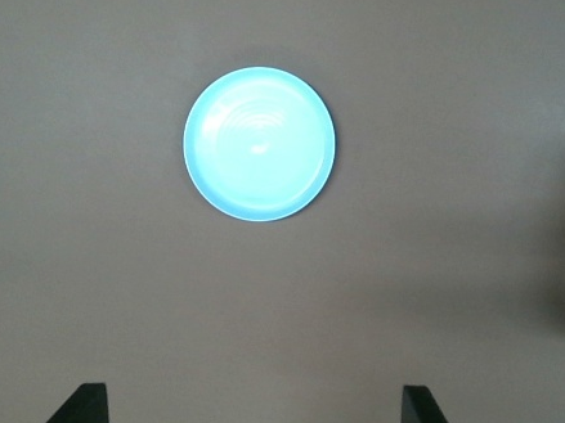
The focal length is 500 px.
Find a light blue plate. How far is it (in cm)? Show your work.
Pixel: (260, 139)
Opposite edges: (259, 67), (259, 220)
Span in pixels = 220 - 67 = 153 px
Real span ≈ 18.5 cm
Depth = focal length * real span / span in pixels = 500 * 18.5 / 153 = 60.5 cm
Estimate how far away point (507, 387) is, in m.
0.639
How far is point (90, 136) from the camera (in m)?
0.640
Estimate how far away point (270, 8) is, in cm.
59.9
